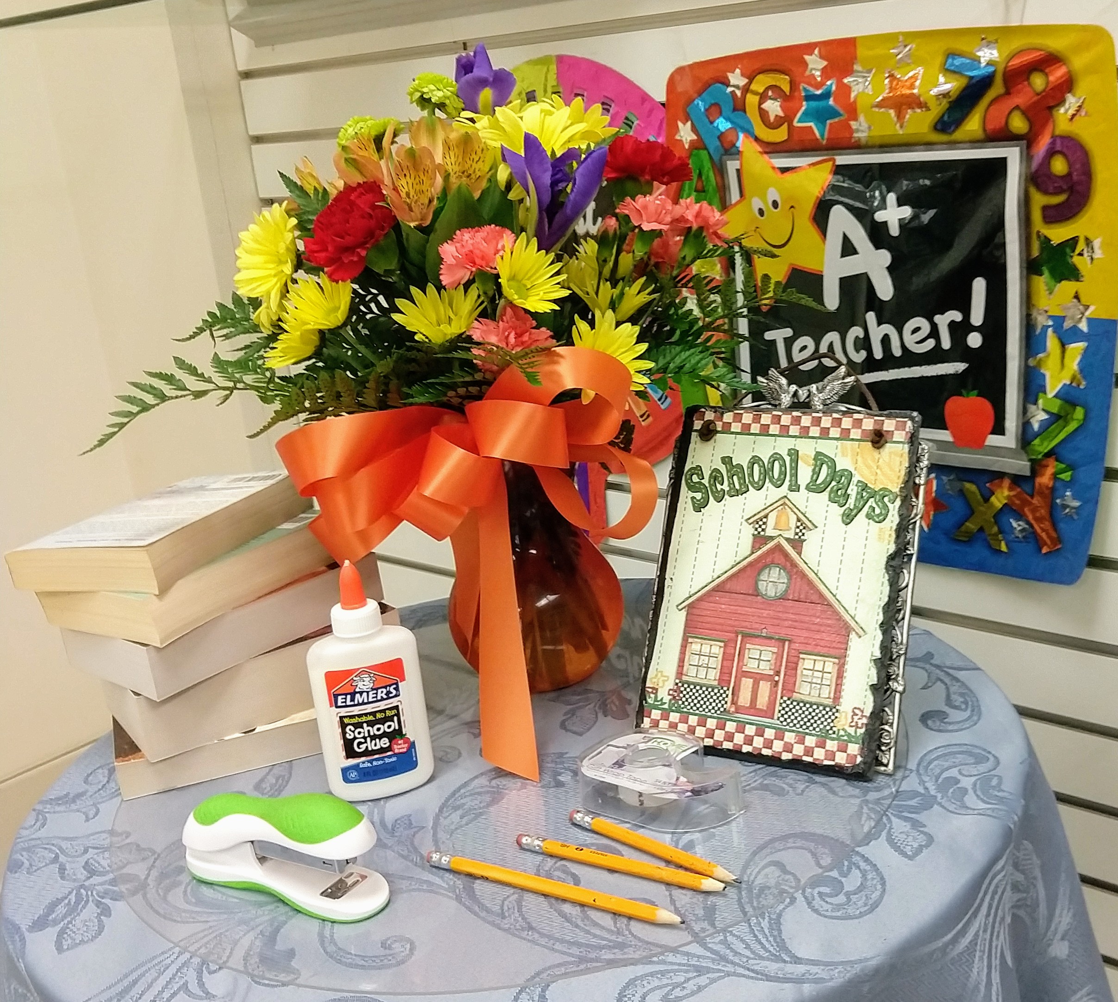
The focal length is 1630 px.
Prompt: How long is it, the white glue bottle?
Response: It measures roughly 147 mm.

Prompt: What's the range from the camera to the yellow pencil at pixel (552,889)?
Response: The yellow pencil at pixel (552,889) sits about 924 mm away.

Prompt: From the camera, how far is the white glue bottle?
Response: That's 1005 mm.

Prompt: Edge to edge, how wide is the white glue bottle?
Response: Somewhere near 66 mm.

Prompt: teleop here, will the amber glass vase fit between the pads at 70 mm open?
Response: no

Prompt: Distance of the amber glass vase from the lens?
Response: Around 1101 mm.

Prompt: How far apart, point to point, are the amber glass vase at pixel (555,590) and the yellow pencil at pixel (552,889)?
Response: 238 mm

